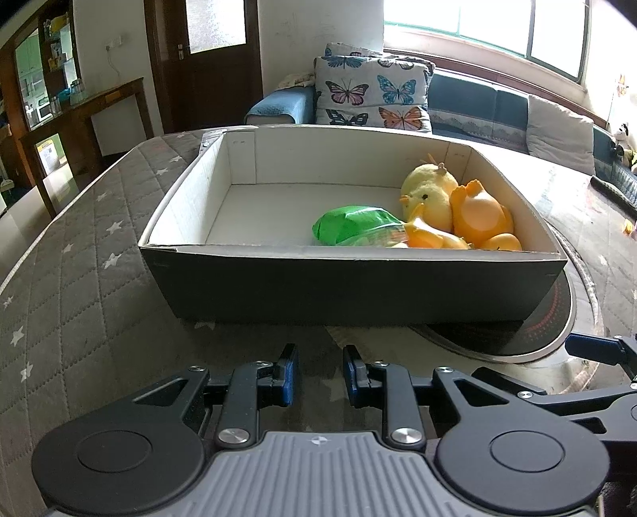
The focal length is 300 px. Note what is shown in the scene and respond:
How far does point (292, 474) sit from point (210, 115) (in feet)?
8.105

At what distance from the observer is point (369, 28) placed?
130.2 cm

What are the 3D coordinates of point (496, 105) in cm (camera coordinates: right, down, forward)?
(109.6, -108.4, 137.6)

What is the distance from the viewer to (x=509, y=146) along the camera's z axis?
1463 millimetres

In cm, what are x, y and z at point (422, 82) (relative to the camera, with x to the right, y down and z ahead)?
(53.6, -104.2, 124.6)

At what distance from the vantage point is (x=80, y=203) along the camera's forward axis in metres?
0.347

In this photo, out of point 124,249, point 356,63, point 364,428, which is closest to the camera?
point 364,428

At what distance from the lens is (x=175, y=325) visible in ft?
0.651

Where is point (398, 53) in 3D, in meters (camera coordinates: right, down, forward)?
(0.569, -1.651, 1.646)

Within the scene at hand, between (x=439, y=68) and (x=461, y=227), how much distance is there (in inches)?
78.05

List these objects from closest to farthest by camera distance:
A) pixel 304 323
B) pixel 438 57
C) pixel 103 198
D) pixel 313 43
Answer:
pixel 304 323 → pixel 103 198 → pixel 313 43 → pixel 438 57

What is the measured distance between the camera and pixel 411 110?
51.20 inches

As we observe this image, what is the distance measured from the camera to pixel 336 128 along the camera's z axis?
27.4 centimetres

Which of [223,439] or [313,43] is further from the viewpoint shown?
[313,43]

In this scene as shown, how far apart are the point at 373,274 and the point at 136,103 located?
2.544 meters

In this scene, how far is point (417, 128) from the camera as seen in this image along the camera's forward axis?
130.9 cm

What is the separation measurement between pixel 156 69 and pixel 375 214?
92.18 inches

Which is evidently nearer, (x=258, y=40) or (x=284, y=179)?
(x=284, y=179)

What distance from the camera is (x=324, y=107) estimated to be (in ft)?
4.435

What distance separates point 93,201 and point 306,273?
1.342ft

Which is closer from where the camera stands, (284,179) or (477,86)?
(284,179)

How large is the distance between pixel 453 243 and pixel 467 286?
48 millimetres

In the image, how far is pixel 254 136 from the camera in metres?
0.274
